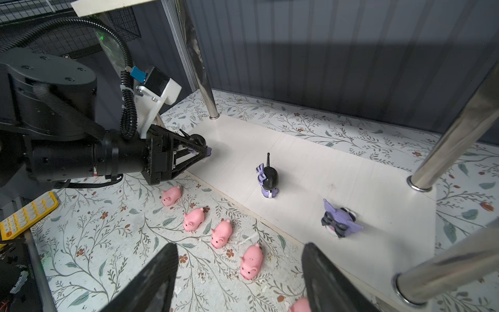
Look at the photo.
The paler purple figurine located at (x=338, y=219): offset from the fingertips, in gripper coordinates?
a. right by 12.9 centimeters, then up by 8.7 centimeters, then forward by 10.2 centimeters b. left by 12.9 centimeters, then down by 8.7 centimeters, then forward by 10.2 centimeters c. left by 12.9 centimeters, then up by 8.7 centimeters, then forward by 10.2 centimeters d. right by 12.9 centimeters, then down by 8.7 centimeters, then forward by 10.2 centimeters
d.
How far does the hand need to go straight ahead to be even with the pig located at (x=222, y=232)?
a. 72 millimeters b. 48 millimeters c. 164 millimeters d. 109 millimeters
c.
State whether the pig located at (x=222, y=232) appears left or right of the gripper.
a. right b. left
b.
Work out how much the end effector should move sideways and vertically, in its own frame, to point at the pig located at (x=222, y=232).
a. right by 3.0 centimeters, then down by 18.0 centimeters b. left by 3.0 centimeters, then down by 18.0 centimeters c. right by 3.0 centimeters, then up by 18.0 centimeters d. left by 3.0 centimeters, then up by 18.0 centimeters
b.
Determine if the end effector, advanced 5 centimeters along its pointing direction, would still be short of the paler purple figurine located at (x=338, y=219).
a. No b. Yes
b.
